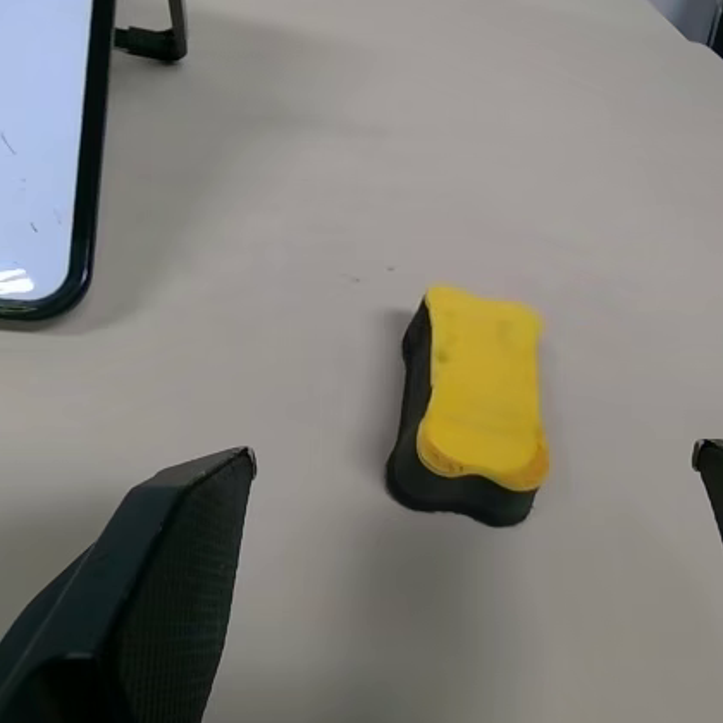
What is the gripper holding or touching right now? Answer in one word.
Nothing
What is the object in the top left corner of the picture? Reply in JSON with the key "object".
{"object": "flat white panel with a black rounded frame, partly out of view"}
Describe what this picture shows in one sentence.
A yellow and black block that looks like a whiteboard eraser sits on a pale grey surface between two dark gripper fingers, with part of a black-framed white panel at the upper left.
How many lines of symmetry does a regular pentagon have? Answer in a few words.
Five lines of symmetry
How far should the jaws open to grab the eraser at 474,407? Round it.
3 cm
